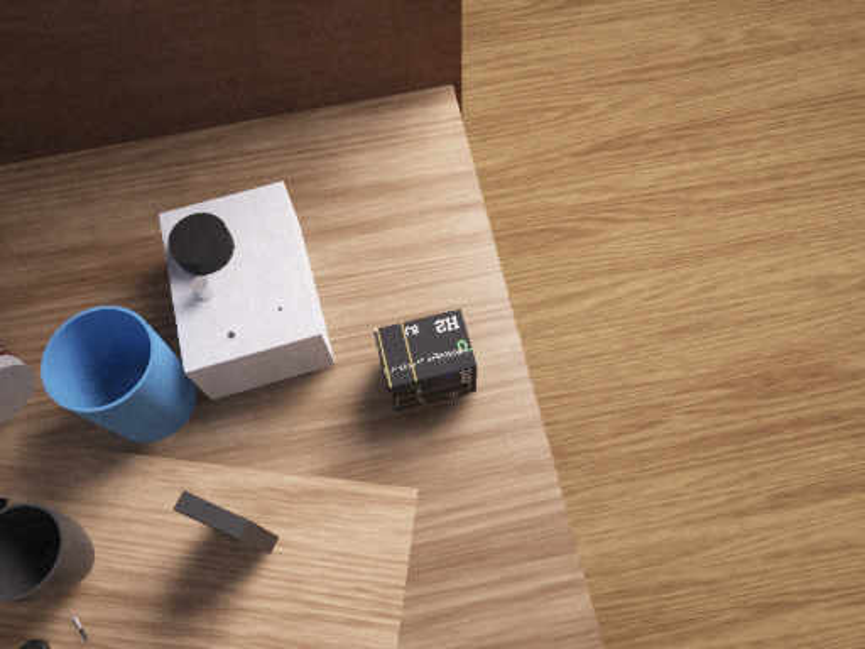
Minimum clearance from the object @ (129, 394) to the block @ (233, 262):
1 cm
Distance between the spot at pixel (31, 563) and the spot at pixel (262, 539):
19 cm
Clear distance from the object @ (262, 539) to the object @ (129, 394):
8 cm
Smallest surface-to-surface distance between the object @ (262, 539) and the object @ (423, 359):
14 cm
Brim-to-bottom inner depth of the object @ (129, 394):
10 cm
